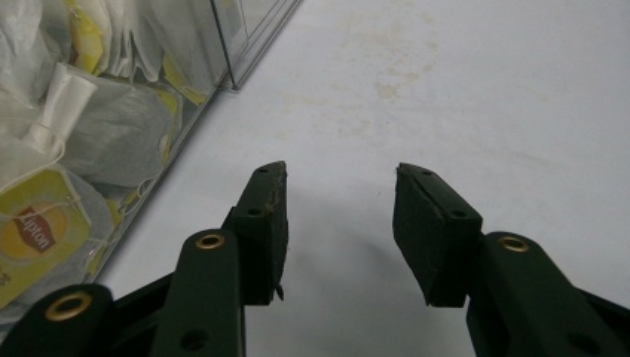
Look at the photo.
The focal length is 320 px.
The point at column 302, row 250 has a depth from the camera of 4.7 in.
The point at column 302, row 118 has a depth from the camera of 6.2 in.
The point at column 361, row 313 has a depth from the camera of 4.2 in.
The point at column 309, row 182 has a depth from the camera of 5.4 in.
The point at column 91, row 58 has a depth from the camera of 4.0 in.
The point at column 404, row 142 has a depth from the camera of 5.8 in.
